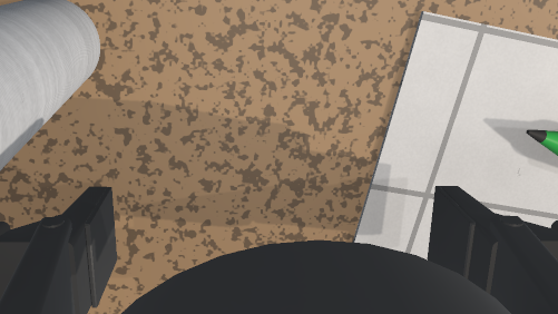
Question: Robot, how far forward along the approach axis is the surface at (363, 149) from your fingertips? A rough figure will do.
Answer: 1 cm

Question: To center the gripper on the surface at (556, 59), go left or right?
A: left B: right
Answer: B

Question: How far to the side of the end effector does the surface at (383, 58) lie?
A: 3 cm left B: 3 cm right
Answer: B

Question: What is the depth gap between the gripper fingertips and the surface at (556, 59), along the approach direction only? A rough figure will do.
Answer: 1 cm

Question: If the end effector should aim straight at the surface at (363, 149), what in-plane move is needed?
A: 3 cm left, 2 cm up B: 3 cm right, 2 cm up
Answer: B

